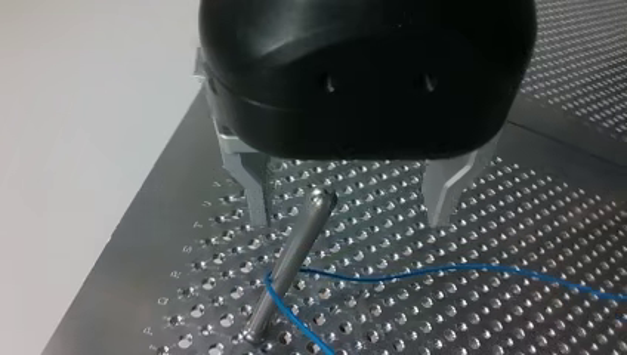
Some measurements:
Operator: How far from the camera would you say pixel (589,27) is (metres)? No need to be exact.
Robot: 0.73 metres
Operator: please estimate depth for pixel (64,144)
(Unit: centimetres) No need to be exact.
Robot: 34 centimetres
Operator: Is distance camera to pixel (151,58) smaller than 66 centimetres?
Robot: yes
